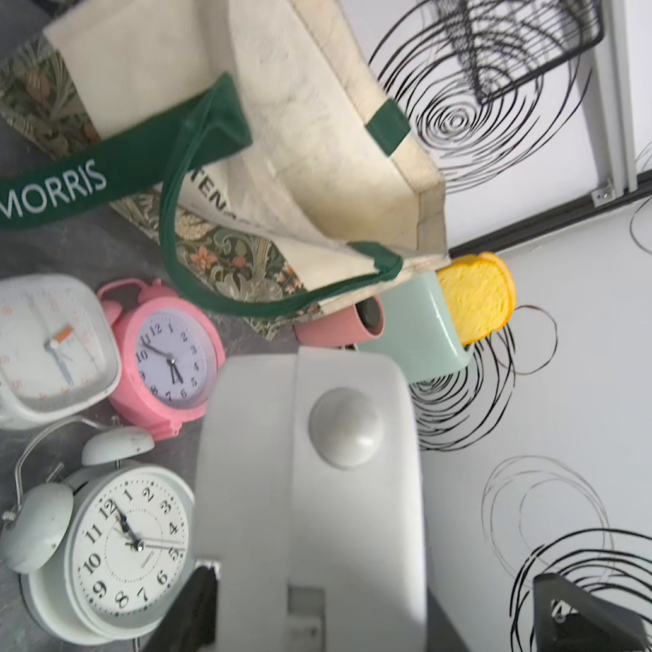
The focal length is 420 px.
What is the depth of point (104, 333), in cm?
32.1
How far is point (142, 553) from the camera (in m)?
0.30
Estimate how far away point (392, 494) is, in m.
0.07
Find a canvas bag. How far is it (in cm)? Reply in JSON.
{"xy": [332, 185], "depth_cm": 44.6}
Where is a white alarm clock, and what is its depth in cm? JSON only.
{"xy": [29, 332], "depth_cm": 28.0}
